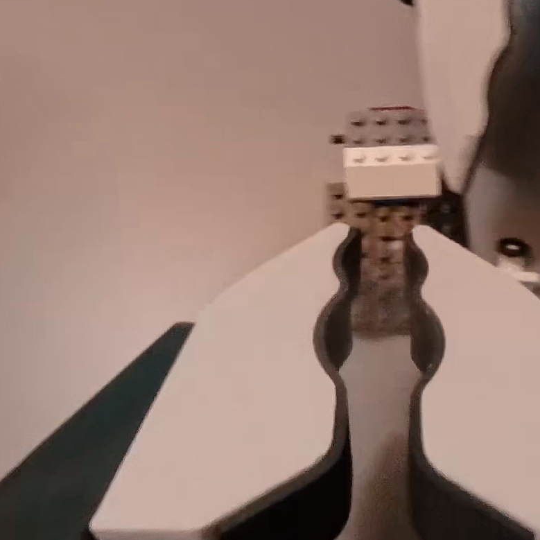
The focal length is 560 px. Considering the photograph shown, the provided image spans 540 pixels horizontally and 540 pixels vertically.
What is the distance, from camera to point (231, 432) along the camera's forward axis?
7.7 cm

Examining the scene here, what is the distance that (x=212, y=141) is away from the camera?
0.755ft

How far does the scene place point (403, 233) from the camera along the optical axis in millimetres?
191

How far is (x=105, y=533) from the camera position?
2.66 inches

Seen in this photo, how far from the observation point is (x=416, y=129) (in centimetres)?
19.3

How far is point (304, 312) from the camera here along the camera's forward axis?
0.319 feet

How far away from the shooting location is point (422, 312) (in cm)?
9.4

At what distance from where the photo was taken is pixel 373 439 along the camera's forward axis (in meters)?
0.166
